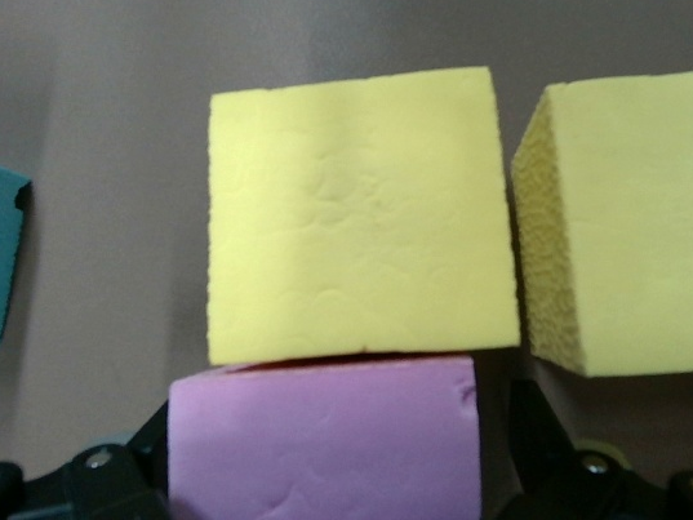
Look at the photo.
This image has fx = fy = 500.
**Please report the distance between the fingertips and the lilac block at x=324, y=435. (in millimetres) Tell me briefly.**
Straight-line range from the fingertips to the lilac block at x=324, y=435: 72 mm.

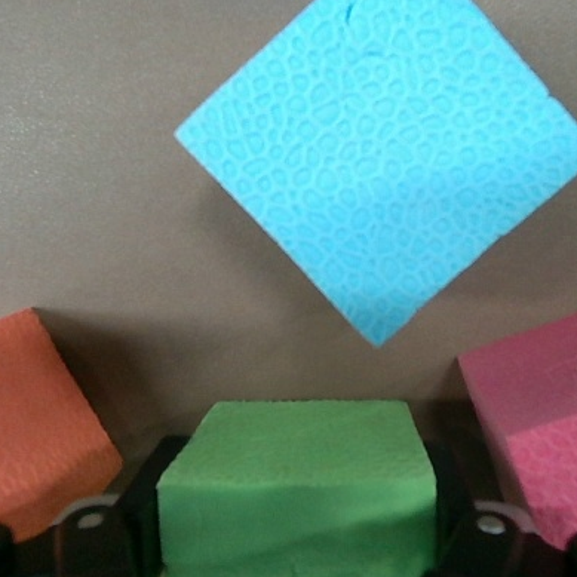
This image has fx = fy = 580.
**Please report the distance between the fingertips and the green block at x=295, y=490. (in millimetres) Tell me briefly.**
Straight-line range from the fingertips to the green block at x=295, y=490: 42 mm.

